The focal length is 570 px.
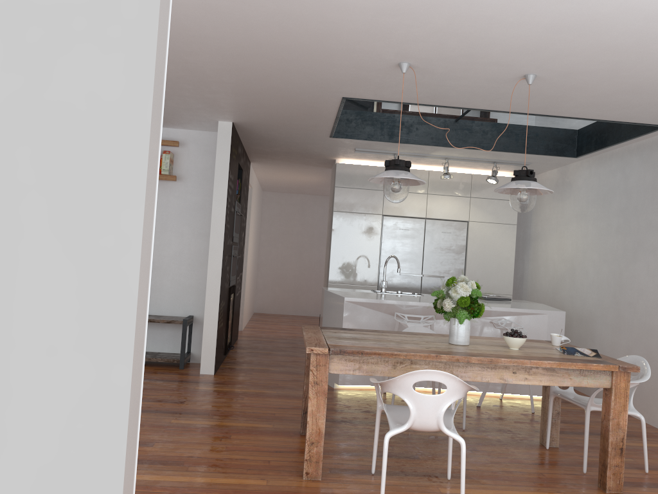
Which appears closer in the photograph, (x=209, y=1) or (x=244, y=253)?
(x=209, y=1)

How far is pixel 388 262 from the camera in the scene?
7.29 metres

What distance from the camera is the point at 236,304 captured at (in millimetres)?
7408

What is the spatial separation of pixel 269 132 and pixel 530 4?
3.67 m

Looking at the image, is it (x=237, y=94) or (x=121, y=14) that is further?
(x=237, y=94)

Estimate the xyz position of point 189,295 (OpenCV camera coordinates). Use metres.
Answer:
(-1.50, 0.52, 6.15)

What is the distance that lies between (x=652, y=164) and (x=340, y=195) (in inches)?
138

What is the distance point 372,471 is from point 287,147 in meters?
4.37

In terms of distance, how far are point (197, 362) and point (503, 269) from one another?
157 inches

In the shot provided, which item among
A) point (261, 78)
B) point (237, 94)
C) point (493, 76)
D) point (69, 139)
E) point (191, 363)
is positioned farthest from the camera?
point (191, 363)

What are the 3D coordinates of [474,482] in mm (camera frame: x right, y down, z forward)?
(835, 1350, 3268)

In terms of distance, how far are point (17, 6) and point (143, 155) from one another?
417 millimetres

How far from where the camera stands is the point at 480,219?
7.37 meters

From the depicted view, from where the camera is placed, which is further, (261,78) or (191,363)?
(191,363)

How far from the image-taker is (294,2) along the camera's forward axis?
290cm

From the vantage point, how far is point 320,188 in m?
10.7

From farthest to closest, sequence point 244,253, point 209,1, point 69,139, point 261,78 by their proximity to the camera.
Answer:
1. point 244,253
2. point 261,78
3. point 209,1
4. point 69,139

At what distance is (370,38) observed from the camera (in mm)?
3297

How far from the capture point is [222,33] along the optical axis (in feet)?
11.1

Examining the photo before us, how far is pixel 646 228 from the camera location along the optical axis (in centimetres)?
510

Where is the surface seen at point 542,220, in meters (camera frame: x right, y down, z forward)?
(2.71, -0.34, 7.23)

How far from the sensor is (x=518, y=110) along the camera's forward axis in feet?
15.0

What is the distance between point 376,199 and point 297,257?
187 inches
